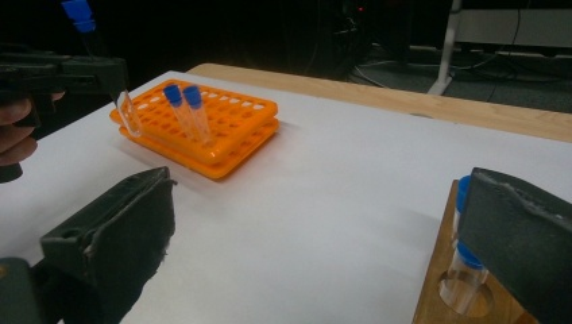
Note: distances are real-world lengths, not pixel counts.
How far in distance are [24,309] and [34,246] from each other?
1.201 ft

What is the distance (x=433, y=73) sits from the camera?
1.761m

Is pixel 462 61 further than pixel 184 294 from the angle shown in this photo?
Yes

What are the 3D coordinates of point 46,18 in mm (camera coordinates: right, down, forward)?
(-731, -439, 892)

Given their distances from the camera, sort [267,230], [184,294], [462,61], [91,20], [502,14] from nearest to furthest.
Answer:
1. [91,20]
2. [184,294]
3. [267,230]
4. [502,14]
5. [462,61]

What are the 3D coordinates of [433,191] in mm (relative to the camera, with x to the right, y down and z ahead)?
(147, 29, 290)

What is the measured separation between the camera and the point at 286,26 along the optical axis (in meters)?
1.539

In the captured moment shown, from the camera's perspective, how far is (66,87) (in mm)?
223

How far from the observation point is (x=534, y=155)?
11.93 inches

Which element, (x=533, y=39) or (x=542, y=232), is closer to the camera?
(x=542, y=232)

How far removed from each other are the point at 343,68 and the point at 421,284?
5.783 ft

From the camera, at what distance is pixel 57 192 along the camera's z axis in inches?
15.25

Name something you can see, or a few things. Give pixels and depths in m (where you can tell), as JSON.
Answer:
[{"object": "orange rack", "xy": [230, 122], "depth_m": 0.363}, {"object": "capped tube", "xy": [466, 255]}]

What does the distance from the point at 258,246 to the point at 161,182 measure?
20.9cm

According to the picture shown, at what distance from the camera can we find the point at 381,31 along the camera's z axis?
186.9cm

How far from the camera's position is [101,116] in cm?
54.8

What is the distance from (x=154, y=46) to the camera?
4.173ft

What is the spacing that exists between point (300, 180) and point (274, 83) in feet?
1.022
